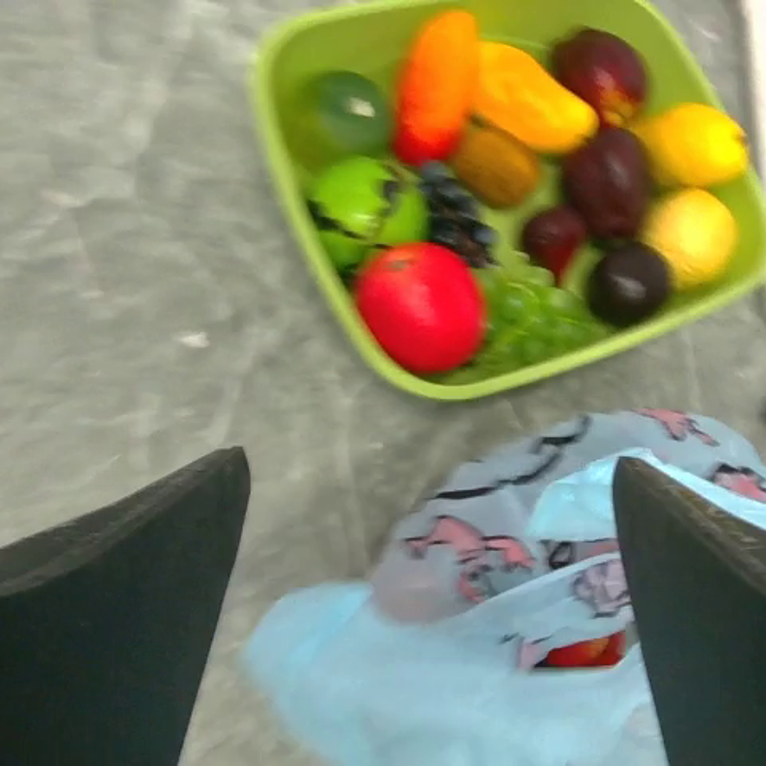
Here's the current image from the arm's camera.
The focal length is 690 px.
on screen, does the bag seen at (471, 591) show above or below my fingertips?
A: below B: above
A
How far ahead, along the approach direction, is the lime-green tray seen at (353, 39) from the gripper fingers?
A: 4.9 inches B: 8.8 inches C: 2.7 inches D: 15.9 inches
D
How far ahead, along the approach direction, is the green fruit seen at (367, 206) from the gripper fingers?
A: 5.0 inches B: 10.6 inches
B
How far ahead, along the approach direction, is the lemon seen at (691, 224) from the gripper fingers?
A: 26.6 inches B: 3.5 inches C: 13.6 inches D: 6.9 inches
C
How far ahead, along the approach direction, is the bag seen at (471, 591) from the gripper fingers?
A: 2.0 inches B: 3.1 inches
A
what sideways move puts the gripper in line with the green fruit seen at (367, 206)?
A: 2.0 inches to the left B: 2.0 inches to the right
A
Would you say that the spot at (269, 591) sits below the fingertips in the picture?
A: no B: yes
B
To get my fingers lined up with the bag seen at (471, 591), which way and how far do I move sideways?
0.5 inches to the right
